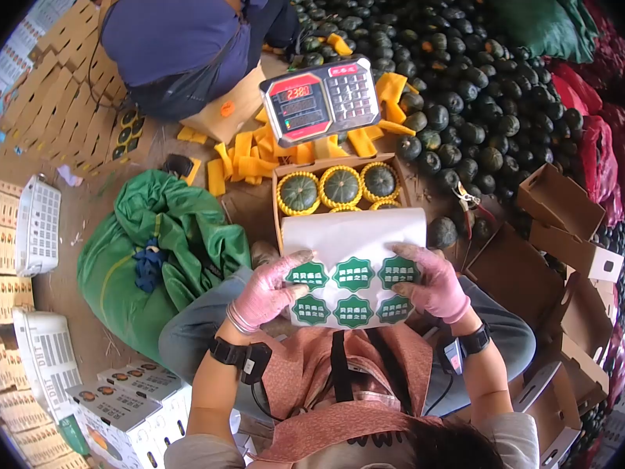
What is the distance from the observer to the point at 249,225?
2.633ft

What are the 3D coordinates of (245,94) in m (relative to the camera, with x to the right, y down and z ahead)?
(-0.241, -0.502, 0.726)

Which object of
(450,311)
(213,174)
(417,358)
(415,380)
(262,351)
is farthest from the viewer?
(213,174)

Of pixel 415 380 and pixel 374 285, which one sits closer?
pixel 374 285

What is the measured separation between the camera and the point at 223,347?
30.1cm

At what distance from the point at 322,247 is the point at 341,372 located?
0.24 metres

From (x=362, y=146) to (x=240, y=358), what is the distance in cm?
72.8

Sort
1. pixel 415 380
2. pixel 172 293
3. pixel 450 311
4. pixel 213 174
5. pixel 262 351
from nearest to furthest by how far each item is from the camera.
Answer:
pixel 450 311
pixel 262 351
pixel 415 380
pixel 172 293
pixel 213 174

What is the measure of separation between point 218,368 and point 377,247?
29.2 centimetres

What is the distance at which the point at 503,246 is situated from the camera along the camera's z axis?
0.68m

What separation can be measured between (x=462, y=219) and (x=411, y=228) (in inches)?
20.79

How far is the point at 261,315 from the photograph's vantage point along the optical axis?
312mm

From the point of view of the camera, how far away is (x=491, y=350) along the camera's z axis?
25.5 cm

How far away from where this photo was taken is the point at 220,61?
46.9 centimetres

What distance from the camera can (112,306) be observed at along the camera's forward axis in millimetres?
480

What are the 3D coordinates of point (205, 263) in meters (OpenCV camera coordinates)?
(-0.319, 0.084, 0.659)

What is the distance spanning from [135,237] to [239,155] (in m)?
0.45

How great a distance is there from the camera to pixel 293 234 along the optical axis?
0.35 meters

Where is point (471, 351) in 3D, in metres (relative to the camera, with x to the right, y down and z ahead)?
(0.233, 0.170, 0.263)

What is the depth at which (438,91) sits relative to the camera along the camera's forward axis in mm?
748

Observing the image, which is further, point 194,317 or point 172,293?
point 172,293

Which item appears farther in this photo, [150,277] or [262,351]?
[150,277]

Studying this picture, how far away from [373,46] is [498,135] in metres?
0.64
